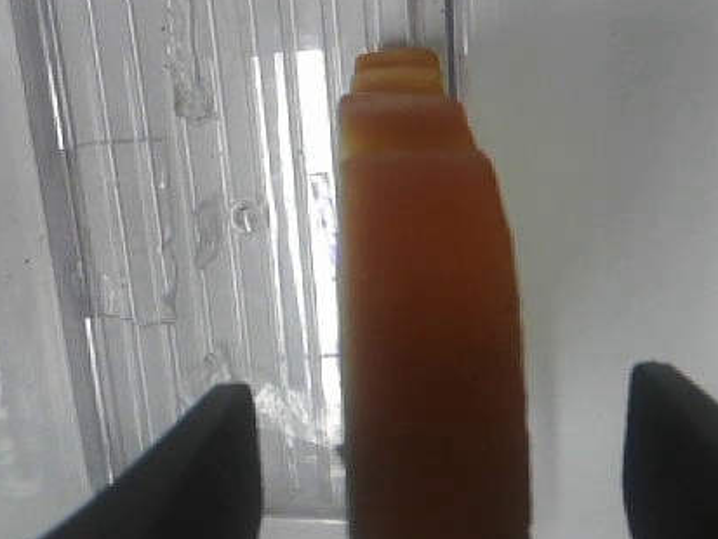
I need to know which of the spot at pixel x=517, y=26 and the spot at pixel x=386, y=372 is farther from the camera. Answer in a sentence.
Between the spot at pixel x=517, y=26 and the spot at pixel x=386, y=372, the more distant from the lens is the spot at pixel x=517, y=26.
Is the spot at pixel x=465, y=499 more remote from the camera than the spot at pixel x=605, y=485? (Y/N)
N.
Camera distance of the spot at pixel x=511, y=310? (Unit: centimeters) Roughly is fine. Answer in a sentence.
The z-distance from the camera to the spot at pixel x=511, y=310 is 10 cm.
How much distance separates the camera from the spot at pixel x=110, y=334? (Unit: centimeters) Roughly is fine. Answer in a sentence.
The spot at pixel x=110, y=334 lies at roughly 26 cm from the camera.
I'd like the distance from the camera to the spot at pixel x=167, y=371. (Unit: centimeters) Roughly is fine. Answer in a sentence.
The estimated depth of the spot at pixel x=167, y=371 from the camera is 26 cm.
How far would I have to move to get from the spot at pixel x=167, y=371 to the spot at pixel x=465, y=499 in a straight line? (Unit: centimeters) Roughly is fine. Reply in plain English.
Straight-line distance, the spot at pixel x=167, y=371 to the spot at pixel x=465, y=499: 18 cm.
Report the point-to-point distance between the spot at pixel x=386, y=372 and the spot at pixel x=110, y=334. (Unit: centimeters) Roughly is fine. Answer in a sentence.
A straight line from the spot at pixel x=386, y=372 to the spot at pixel x=110, y=334 would be 18 cm long.
